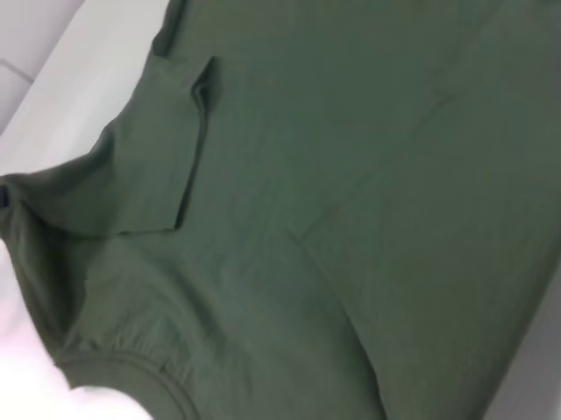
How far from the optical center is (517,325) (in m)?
0.232

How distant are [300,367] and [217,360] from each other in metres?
0.064

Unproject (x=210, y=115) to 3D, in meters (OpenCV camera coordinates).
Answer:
(-0.065, -0.083, 0.459)

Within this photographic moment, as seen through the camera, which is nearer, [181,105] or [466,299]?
[466,299]

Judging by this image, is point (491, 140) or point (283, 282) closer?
point (491, 140)

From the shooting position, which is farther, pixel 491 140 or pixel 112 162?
pixel 112 162

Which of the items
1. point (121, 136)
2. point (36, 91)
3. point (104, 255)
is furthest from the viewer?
point (36, 91)

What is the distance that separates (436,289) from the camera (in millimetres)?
261

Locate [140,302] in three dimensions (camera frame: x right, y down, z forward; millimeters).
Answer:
(-109, 68, 401)

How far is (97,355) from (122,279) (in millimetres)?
61

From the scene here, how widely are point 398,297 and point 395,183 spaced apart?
0.069 m

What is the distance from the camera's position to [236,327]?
0.330m

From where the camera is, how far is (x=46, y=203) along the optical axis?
0.541 metres

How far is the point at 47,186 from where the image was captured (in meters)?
0.544

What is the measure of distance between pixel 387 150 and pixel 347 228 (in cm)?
5.4

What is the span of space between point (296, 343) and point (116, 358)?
0.162m

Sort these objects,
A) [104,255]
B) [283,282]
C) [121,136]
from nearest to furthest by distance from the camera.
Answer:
[283,282]
[104,255]
[121,136]

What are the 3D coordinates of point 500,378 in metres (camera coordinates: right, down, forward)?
(0.091, 0.071, 0.227)

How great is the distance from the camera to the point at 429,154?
299mm

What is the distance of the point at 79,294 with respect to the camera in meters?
0.462

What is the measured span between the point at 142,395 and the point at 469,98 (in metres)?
0.280

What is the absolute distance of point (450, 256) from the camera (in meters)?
0.263

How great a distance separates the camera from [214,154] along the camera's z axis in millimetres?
430
